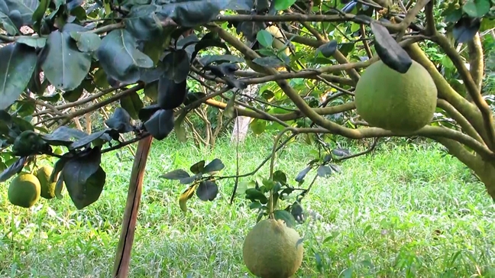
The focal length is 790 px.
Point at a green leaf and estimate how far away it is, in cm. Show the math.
Pixel: (65, 62)
Opposite edges: (55, 30), (72, 89)
Size in pixels = sqrt((72 - 55)**2 + (89 - 30)**2) = 61 px
Real size ~ 10.1 cm
Distance from the camera = focal length * real size / size in pixels = 790 * 10.1 / 61 = 130.8 cm
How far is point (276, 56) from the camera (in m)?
1.843
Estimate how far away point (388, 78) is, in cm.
155.7
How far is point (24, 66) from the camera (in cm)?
129.3
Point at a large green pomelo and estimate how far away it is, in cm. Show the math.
Pixel: (396, 98)
Opposite edges: (354, 92), (435, 102)
Size in pixels = sqrt((435 - 354)**2 + (102 - 92)**2) = 82 px
Real size ~ 16.2 cm
Distance from the camera = focal length * real size / size in pixels = 790 * 16.2 / 82 = 156.1 cm
